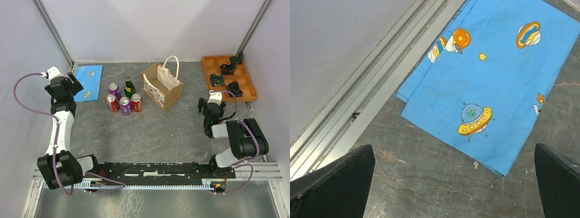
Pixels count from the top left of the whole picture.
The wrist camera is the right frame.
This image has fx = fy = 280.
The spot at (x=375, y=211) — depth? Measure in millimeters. 338 mm.
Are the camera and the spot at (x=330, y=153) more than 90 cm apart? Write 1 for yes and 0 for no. 0
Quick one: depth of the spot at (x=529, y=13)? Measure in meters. 0.434 m.
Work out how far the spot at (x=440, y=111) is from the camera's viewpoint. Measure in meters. 0.379 m.
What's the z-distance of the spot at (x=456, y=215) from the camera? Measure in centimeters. 34.2 cm.
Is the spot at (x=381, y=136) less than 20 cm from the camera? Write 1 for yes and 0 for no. 0
